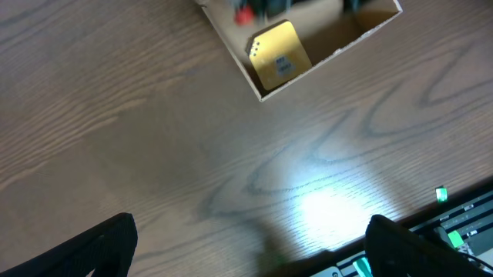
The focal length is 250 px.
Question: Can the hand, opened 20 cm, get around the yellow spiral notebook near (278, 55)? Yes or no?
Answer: Yes.

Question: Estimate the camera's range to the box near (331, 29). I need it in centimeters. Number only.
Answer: 38.1

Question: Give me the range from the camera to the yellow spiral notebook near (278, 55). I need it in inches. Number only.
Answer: 15.0

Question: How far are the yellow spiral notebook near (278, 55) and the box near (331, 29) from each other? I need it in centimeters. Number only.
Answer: 9.1

